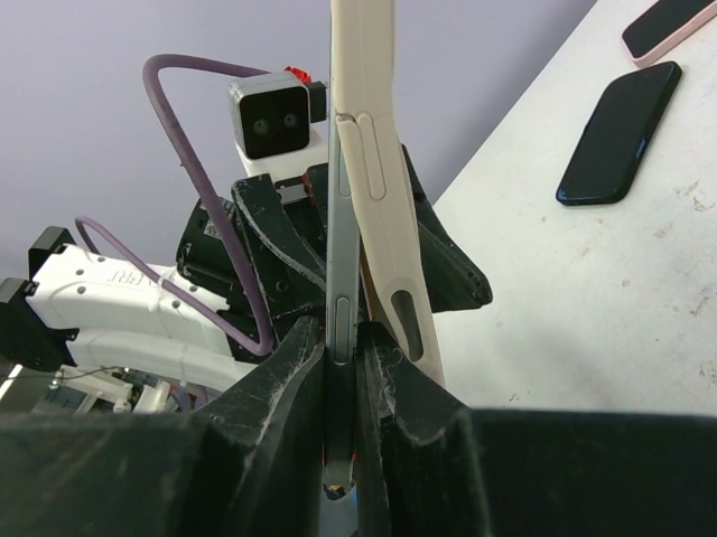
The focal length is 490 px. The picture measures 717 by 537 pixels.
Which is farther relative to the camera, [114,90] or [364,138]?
[114,90]

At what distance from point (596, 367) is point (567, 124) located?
30.8 cm

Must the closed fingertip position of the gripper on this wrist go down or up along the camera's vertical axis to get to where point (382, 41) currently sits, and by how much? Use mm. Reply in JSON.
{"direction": "up", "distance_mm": 65}

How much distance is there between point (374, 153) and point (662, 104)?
1.467ft

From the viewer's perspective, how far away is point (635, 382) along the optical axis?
337 mm

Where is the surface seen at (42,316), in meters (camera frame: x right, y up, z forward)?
(-0.276, -0.042, 0.416)

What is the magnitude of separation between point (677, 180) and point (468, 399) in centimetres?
25.7

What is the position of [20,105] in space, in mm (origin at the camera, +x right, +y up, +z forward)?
(-435, 210, 611)

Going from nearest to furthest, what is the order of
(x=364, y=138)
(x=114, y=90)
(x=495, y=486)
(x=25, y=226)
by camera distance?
(x=495, y=486), (x=364, y=138), (x=114, y=90), (x=25, y=226)

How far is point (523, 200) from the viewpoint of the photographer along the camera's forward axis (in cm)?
54.8

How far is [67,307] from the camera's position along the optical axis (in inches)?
16.07

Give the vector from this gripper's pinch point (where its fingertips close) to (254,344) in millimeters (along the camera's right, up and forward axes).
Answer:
(-75, -41, 226)

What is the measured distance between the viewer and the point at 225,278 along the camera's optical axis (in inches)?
13.63

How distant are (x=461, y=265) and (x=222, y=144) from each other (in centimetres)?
54.0

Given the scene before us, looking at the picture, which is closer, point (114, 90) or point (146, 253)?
point (114, 90)

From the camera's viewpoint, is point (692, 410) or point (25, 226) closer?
point (692, 410)

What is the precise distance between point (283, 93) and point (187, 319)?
0.212 metres

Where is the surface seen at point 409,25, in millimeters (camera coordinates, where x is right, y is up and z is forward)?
(68, 326, 649)

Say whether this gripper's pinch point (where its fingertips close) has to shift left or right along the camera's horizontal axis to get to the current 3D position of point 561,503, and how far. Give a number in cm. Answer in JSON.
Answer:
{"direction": "right", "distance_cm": 1.8}

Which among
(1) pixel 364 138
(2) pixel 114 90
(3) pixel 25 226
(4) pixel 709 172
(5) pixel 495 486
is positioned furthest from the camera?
(3) pixel 25 226

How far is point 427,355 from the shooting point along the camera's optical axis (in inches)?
5.10

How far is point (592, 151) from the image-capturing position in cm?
47.7

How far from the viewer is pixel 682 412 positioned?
0.302 metres

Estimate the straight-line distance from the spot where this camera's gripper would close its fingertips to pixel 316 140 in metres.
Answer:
0.183

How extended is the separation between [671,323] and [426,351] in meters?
0.288

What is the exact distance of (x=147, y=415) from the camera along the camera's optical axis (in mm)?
33

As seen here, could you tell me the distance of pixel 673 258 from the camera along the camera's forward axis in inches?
14.22
